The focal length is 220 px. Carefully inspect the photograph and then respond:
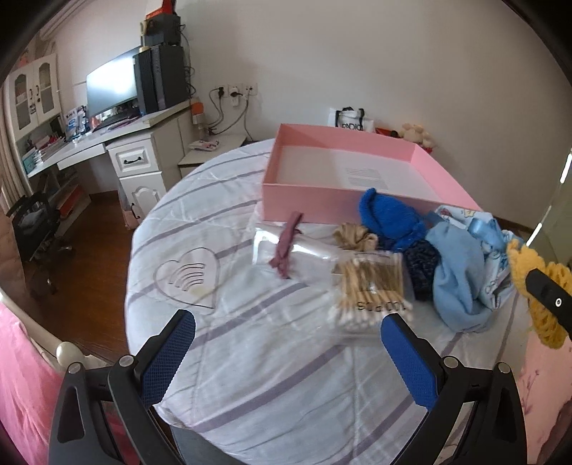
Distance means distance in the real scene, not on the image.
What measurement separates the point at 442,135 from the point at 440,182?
5.212ft

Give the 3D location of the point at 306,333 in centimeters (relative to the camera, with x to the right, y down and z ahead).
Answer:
(1.4, 6.6, 17.3)

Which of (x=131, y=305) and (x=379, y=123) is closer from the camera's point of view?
(x=131, y=305)

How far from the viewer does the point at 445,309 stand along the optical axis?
159mm

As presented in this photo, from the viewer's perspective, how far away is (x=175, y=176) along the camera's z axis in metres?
1.15

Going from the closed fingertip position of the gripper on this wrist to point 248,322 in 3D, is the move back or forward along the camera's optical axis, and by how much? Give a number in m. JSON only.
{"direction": "forward", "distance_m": 0.048}

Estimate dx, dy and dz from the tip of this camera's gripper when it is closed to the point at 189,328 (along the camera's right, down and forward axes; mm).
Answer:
(-50, 4, -30)

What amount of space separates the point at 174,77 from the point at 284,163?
3.867 feet

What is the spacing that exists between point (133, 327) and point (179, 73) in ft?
4.58

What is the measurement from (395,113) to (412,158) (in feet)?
4.10

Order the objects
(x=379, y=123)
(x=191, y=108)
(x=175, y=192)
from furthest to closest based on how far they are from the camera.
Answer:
(x=379, y=123), (x=191, y=108), (x=175, y=192)

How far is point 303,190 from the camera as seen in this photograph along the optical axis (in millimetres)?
238

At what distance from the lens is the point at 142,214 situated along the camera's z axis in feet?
4.17

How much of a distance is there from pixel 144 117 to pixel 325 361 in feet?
4.66

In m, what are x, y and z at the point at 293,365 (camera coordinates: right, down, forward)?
(0.003, 0.085, 0.152)

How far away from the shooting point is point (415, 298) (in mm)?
189

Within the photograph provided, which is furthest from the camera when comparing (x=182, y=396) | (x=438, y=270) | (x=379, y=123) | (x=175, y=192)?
(x=379, y=123)

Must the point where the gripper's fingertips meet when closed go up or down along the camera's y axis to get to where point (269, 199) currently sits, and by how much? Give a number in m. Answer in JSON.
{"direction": "up", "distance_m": 0.093}

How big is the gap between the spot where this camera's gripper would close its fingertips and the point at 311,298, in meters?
0.07

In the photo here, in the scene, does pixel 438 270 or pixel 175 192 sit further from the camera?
pixel 175 192

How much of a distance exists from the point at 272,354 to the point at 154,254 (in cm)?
17.1

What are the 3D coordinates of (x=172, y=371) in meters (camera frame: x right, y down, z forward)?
(-0.049, 0.051, 0.076)

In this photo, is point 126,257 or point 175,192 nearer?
point 175,192

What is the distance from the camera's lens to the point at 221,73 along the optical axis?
1.14 m

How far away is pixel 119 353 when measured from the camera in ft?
2.40

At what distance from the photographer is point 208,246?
0.24 meters

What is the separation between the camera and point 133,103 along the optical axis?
1040mm
